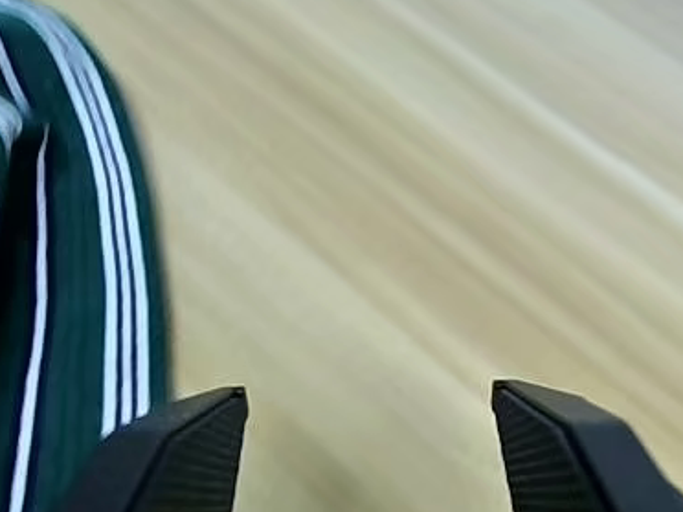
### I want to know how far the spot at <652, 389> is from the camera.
6.0 in.

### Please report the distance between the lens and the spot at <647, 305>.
6.8 in.

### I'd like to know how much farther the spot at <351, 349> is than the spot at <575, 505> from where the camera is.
3.6 in.

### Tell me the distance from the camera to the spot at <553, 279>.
6.8 in.

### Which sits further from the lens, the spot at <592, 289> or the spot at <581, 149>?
The spot at <581, 149>.

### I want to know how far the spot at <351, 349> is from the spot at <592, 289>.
3.2 in.

